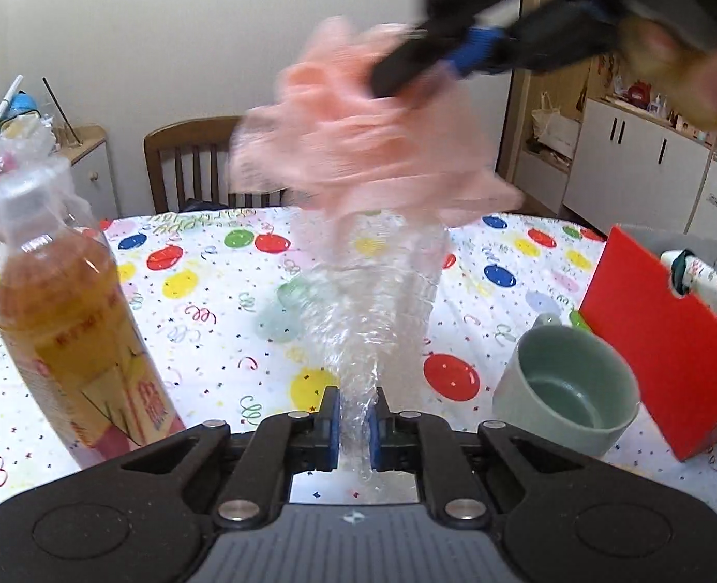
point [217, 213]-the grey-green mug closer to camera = grey-green mug
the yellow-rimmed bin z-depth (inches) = yellow-rimmed bin not found
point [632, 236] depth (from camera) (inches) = 12.6
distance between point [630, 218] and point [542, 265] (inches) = 76.9
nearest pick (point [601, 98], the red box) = red box
